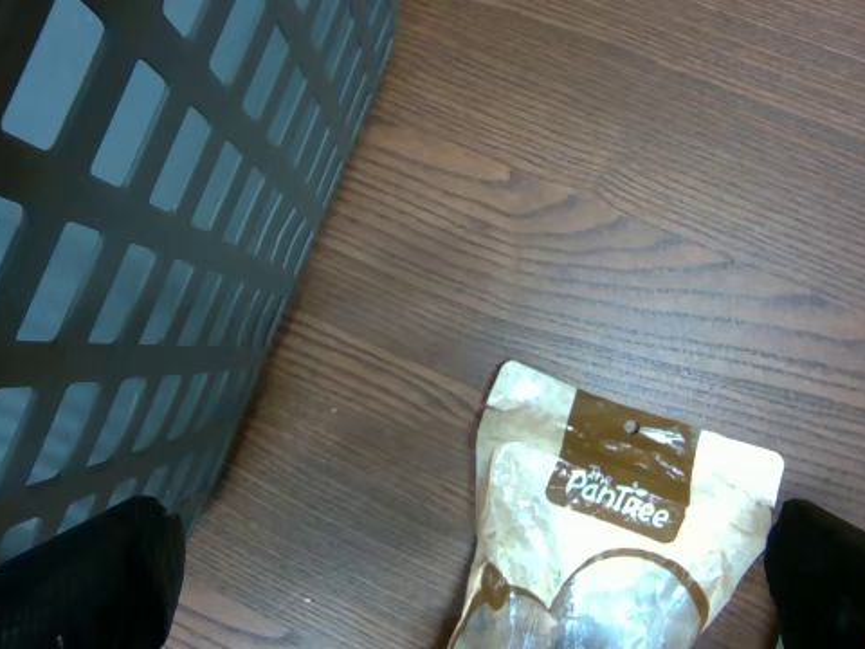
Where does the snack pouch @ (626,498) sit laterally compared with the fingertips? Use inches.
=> Approximately 3.5 inches to the right.
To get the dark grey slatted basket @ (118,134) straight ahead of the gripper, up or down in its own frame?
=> Move up.
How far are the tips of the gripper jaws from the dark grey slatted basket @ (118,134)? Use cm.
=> My estimate: 10.6 centimeters.
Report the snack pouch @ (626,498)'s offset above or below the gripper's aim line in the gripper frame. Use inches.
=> Move the gripper 5.5 inches down.
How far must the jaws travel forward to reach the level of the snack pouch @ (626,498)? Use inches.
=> About 6.3 inches.
